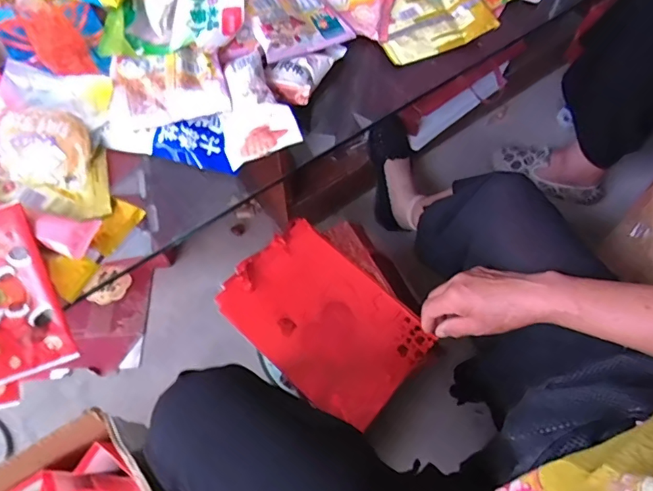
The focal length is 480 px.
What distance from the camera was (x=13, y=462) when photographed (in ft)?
1.710

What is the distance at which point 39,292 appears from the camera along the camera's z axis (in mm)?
420

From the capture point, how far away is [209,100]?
49.7cm

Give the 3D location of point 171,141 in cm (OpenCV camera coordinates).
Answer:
(-15.8, -10.7, 50.1)

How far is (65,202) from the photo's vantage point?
47.2cm

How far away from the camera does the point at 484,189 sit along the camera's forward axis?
1.753 ft

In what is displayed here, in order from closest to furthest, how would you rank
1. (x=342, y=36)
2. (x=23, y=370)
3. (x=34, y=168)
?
(x=23, y=370) < (x=34, y=168) < (x=342, y=36)

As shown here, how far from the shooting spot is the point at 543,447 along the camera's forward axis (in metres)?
0.394

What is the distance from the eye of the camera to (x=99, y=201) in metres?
0.470

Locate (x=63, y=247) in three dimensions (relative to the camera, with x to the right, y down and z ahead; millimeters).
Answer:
(-228, 1, 431)

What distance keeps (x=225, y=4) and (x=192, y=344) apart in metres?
0.612

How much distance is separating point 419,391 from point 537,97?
0.747 m

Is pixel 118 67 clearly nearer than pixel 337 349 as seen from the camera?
Yes

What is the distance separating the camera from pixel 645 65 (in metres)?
0.767

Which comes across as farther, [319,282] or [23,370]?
[319,282]

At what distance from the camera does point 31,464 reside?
0.531 m

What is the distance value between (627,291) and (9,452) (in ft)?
3.085

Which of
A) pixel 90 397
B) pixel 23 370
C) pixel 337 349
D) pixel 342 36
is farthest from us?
pixel 90 397

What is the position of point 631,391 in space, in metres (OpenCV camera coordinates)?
(0.269, 0.129, 0.407)

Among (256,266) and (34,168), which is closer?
(34,168)

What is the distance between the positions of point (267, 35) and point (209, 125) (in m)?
0.115

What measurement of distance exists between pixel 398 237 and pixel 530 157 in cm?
36.2

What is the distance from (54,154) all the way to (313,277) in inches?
14.58
